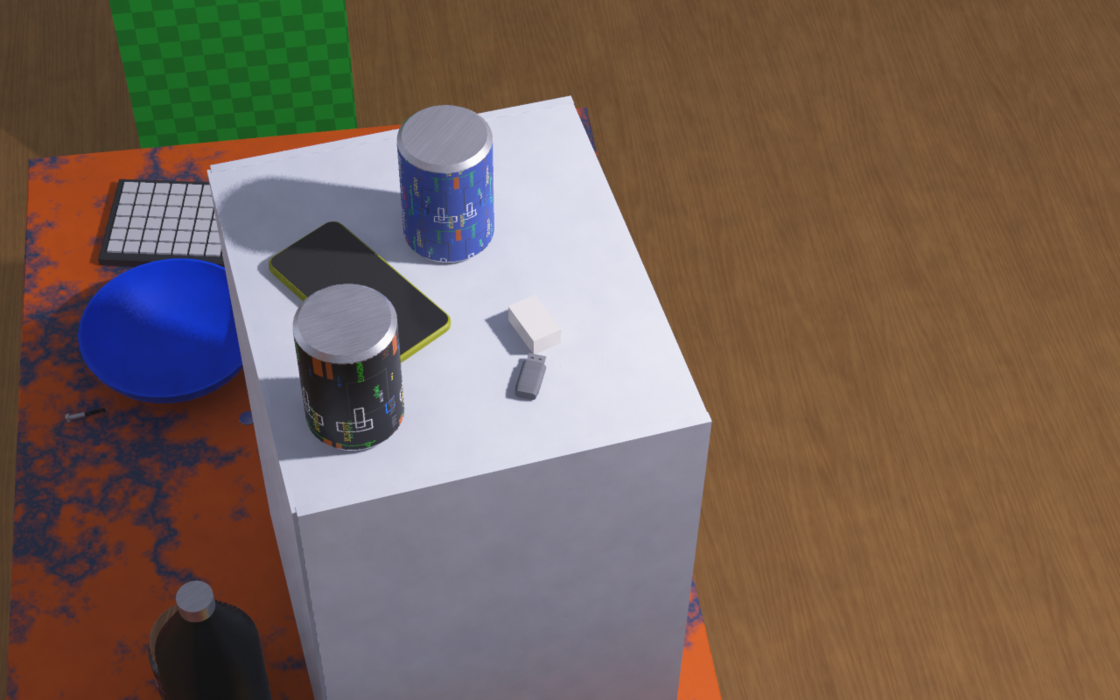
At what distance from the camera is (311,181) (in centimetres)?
157.4

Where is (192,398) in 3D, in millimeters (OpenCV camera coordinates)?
(-392, 52, 2019)

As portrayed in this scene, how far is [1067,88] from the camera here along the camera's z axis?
352.2cm

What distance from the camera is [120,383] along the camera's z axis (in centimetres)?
205.3

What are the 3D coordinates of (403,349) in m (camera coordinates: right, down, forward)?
(-0.120, 0.000, 1.450)

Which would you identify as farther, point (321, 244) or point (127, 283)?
point (127, 283)

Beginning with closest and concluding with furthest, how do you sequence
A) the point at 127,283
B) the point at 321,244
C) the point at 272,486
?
the point at 321,244 → the point at 272,486 → the point at 127,283

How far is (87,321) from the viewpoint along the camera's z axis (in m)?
2.07

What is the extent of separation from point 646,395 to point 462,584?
21.5cm

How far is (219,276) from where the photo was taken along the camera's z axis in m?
2.12

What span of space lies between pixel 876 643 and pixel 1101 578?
1.210ft

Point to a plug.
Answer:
[530, 376]

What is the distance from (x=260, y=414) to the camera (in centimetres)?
158.4

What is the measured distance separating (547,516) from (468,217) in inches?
9.51

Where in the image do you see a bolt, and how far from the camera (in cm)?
(83,414), 204.0 cm

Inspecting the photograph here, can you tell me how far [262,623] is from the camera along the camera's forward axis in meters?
1.89

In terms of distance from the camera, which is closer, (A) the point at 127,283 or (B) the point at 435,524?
(B) the point at 435,524

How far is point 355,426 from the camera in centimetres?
137.1

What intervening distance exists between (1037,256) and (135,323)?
172.8cm
